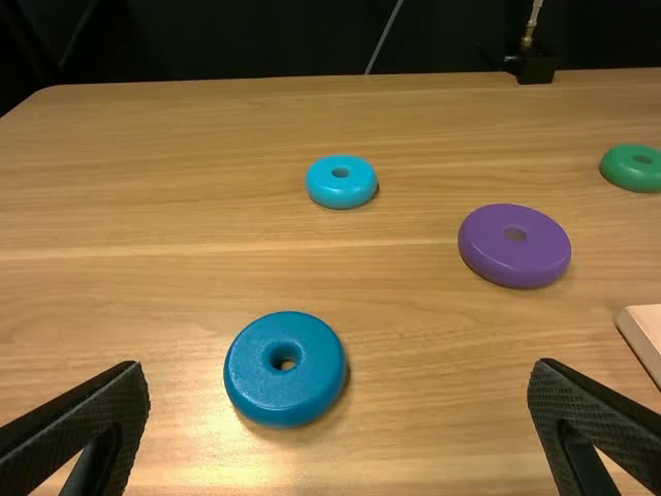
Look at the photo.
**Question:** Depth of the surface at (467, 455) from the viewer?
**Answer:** The picture puts the surface at (467, 455) at a depth of 0.198 m.

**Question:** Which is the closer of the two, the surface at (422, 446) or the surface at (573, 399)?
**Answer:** The nearer to the camera, of the surface at (422, 446) and the surface at (573, 399), is the surface at (573, 399).

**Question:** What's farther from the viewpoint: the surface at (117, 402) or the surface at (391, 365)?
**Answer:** When the surface at (117, 402) and the surface at (391, 365) are compared by camera distance, the farther is the surface at (391, 365).

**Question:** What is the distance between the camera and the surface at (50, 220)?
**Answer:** The depth of the surface at (50, 220) is 0.343 m.

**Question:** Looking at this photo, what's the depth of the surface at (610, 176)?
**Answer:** From where the picture was taken, the surface at (610, 176) is about 0.364 m away.

